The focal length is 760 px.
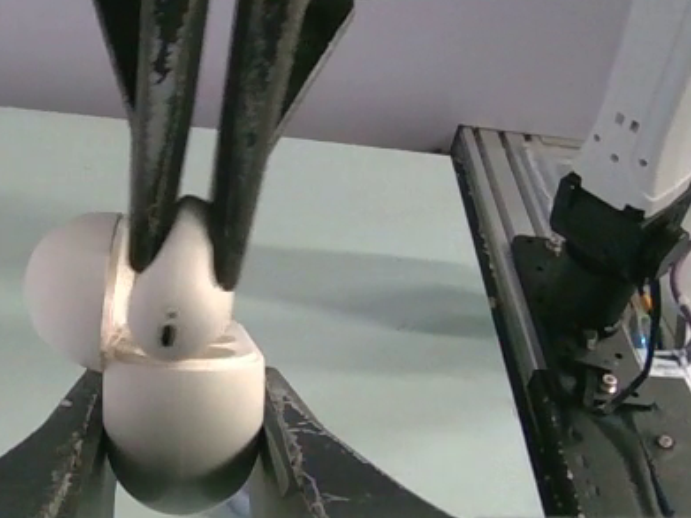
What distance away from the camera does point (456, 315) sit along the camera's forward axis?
2.181ft

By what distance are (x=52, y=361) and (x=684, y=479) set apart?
451 mm

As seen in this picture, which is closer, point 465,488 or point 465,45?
point 465,488

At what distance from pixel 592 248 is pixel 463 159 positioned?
1.024 feet

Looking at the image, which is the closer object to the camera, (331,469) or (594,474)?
(331,469)

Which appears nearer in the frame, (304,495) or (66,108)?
(304,495)

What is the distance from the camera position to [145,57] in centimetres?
10.1

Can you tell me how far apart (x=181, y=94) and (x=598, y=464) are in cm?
52.5

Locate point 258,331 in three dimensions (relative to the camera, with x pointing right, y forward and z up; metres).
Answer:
(-0.070, 0.603, -0.058)

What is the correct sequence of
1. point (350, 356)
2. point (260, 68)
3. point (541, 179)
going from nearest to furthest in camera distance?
1. point (260, 68)
2. point (350, 356)
3. point (541, 179)

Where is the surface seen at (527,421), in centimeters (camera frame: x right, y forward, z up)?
(13.2, 59.7, -12.2)

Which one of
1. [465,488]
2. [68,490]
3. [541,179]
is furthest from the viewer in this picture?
[541,179]

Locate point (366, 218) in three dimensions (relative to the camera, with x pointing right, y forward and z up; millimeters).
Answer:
(17, 751, 38)

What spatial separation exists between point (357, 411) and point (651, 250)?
0.24 m

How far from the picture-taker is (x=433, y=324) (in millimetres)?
651

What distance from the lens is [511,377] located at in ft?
2.07

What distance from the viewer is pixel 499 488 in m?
0.53

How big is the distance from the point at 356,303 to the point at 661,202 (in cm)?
23.4

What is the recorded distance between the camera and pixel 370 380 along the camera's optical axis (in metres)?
0.58

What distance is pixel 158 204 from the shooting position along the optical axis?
0.334 feet

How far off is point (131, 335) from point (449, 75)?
81.9 centimetres

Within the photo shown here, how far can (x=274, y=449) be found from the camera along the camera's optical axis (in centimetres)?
10.1

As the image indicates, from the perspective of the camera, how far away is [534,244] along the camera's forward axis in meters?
0.74
